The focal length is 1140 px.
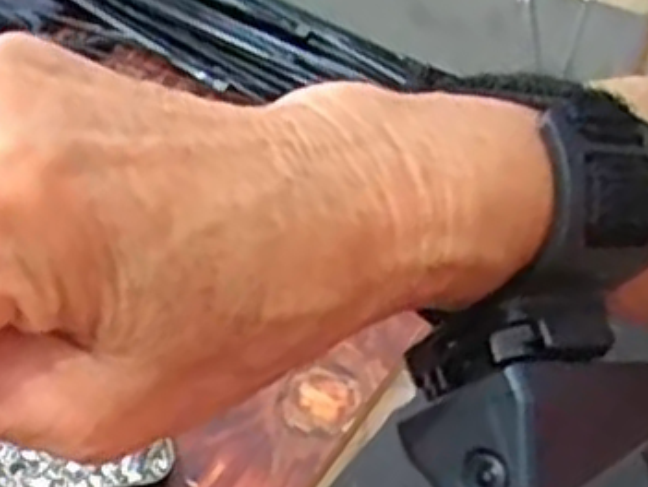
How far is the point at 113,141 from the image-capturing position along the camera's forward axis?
0.627ft

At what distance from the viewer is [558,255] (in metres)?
0.246

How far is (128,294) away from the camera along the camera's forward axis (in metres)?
0.186

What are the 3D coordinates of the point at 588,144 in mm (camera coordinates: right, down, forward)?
(54, -20, 243)

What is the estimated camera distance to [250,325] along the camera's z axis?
0.655 feet

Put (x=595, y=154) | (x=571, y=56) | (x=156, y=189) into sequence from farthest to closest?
(x=571, y=56) → (x=595, y=154) → (x=156, y=189)

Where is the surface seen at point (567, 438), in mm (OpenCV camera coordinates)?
(51, 41, 245)

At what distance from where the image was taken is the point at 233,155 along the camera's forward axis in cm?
20.6

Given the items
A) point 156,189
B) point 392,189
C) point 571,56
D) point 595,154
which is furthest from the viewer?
point 571,56

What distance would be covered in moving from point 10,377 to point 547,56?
470mm

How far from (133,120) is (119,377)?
0.045 m

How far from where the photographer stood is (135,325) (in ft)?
0.619

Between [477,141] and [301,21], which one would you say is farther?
[301,21]

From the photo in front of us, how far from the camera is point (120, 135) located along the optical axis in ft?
0.635

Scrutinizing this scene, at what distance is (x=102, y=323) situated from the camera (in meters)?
0.187

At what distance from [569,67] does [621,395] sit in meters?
0.378

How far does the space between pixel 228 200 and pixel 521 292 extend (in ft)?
0.274

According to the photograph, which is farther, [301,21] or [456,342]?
[301,21]

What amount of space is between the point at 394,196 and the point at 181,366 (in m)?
0.054

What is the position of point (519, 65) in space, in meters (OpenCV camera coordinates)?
(0.104, -0.095, 0.632)

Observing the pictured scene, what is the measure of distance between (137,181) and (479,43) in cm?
47.0

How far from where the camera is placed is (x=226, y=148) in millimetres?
206

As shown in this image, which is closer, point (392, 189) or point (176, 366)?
point (176, 366)
